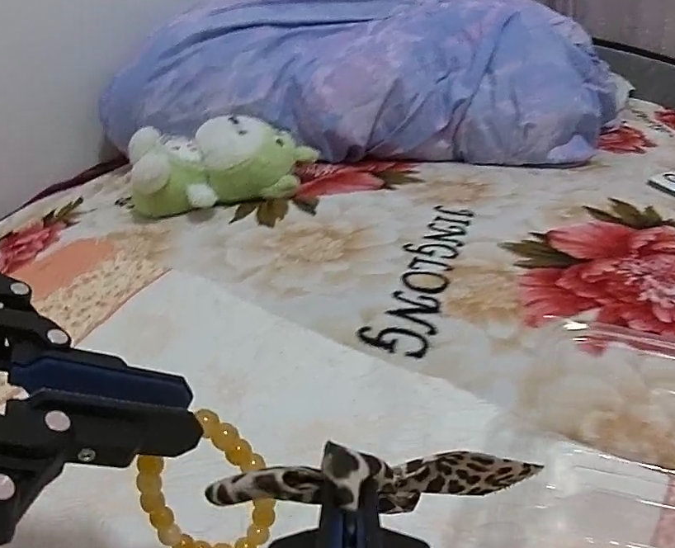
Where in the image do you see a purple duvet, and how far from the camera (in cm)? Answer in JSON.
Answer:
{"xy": [369, 62], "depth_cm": 69.2}

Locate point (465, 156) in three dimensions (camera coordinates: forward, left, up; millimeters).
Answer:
(725, -187, 180)

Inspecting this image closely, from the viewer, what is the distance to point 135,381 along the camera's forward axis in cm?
14.5

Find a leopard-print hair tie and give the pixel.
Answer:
(352, 474)

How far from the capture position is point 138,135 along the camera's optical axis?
0.603m

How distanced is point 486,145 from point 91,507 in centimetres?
66.3

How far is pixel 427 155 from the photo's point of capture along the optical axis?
0.732 metres

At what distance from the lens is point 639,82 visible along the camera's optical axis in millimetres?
1193

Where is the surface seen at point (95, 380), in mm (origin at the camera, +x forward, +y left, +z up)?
(137, 73, -29)

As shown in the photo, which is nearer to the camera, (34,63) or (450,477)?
(450,477)

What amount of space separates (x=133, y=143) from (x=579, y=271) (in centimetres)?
54.1

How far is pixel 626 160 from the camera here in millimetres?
752

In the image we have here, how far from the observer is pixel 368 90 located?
2.249 ft

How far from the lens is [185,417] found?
0.472 ft

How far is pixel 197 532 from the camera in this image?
9.86 inches

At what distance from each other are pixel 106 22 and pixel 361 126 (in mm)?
539

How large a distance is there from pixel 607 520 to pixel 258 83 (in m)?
0.693

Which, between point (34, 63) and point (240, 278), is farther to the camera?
point (34, 63)

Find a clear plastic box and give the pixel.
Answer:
[666, 507]

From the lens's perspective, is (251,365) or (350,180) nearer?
(251,365)

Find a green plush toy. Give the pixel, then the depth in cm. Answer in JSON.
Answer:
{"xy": [220, 165], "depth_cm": 59.5}
